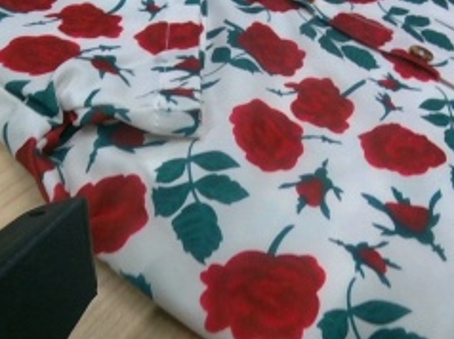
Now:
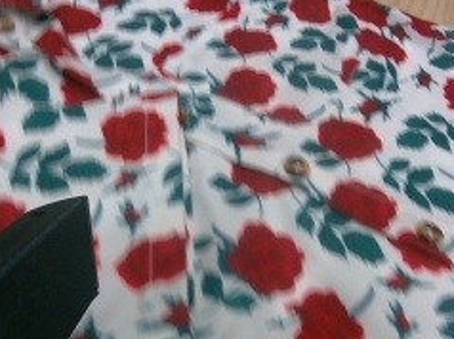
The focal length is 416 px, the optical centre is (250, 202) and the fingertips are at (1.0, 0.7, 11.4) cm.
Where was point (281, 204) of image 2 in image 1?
[287, 17]
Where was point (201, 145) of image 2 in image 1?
out of view
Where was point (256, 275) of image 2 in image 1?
[261, 56]
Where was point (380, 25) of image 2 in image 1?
out of view
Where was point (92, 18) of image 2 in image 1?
out of view
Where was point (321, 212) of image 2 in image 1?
[323, 27]
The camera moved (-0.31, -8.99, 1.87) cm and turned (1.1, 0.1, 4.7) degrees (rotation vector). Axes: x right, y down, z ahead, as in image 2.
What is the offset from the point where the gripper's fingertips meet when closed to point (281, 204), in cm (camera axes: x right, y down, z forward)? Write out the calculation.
Same point in image 1: (287, 17)
Lens distortion: small
Corrected for the turn = (287, 17) rotated by (-1.1, -0.1, -4.7) degrees = (271, 24)
Disparity in y = 24 − 204 = -180 px
Pixels from centre = 24 − 202 = -178 px
Depth = (focal length × move down − pixels from centre × move ahead) ÷ disparity = (416 × (-8.99) − (-178) × 1.87) ÷ (-180) = (-3739.84 − (-332.86)) ÷ (-180) = -3406.98 ÷ (-180) = 18.9 cm
Right of the camera = (x − centre x) × depth ÷ focal length = (281 − 250) × 18.9 ÷ 416 = 1.4 cm
Down from the camera = (y − centre y) × depth ÷ focal length = (204 − 202) × 18.9 ÷ 416 = 0.1 cm
From the fingertips = (right, down, depth) − fingertips = (1.4, 0.1, 18.9) − (1.0, 0.7, 11.4) = (0.4, -0.6, 7.5) cm
Would the fingertips close on that exact spot? no
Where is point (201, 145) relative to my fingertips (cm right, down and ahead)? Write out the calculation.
Same point in image 1: out of view, so can't triangulate
Depth by eye ≈ 20.5 cm
Right of the camera = (x − centre x) × depth ÷ focal length = (201 − 250) × 20.5 ÷ 416 = -2.4 cm
Down from the camera = (y − centre y) × depth ÷ focal length = (145 − 202) × 20.5 ÷ 416 = -2.8 cm
From the fingertips = (right, down, depth) − fingertips = (-2.4, -2.8, 20.5) − (1.0, 0.7, 11.4) = (-3.4, -3.5, 9.1) cm
Would the fingertips close on that exact spot? no
